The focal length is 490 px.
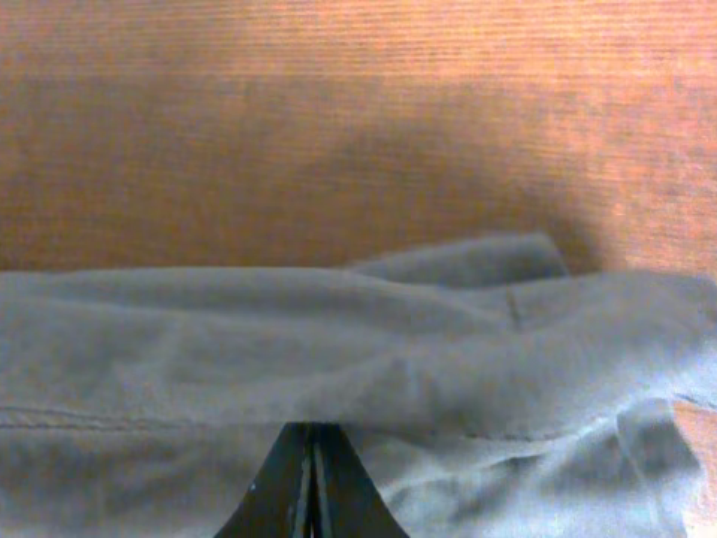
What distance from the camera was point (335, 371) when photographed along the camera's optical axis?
0.147 m

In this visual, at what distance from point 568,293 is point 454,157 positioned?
0.182 feet

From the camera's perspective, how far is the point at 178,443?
0.152 m

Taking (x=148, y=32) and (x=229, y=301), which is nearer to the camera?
(x=229, y=301)

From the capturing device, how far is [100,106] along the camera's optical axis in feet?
0.607

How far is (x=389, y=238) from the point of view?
164mm

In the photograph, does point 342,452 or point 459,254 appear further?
point 459,254

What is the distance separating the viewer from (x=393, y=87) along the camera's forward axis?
0.170 metres

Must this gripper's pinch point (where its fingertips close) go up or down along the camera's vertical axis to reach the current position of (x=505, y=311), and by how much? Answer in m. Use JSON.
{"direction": "up", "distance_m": 0.022}

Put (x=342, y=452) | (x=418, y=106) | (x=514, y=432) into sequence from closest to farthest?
(x=342, y=452), (x=514, y=432), (x=418, y=106)

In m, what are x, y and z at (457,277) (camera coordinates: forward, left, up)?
(0.154, -0.030, -0.003)

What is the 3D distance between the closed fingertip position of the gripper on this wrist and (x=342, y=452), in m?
0.019

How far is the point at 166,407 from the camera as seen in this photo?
0.500 feet

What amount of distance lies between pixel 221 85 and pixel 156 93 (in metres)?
0.028

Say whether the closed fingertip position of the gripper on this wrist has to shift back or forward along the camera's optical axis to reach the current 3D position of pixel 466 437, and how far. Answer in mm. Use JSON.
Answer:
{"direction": "forward", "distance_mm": 46}

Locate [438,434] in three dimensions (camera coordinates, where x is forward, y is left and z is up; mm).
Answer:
(141, -22, -47)

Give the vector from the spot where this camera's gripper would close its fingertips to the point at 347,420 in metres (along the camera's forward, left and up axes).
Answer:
(0.049, -0.006, -0.010)

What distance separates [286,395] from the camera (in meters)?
0.148

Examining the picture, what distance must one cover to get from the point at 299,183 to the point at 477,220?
61 millimetres

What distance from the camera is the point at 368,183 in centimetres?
16.7

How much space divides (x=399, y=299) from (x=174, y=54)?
13.1cm

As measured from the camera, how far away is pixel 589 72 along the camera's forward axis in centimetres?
16.2

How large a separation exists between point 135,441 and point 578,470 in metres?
0.136

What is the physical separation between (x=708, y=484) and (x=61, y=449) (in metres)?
0.198

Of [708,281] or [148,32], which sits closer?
[708,281]

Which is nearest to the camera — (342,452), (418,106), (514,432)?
(342,452)

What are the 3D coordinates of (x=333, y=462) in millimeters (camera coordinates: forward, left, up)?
(73, 4, -29)
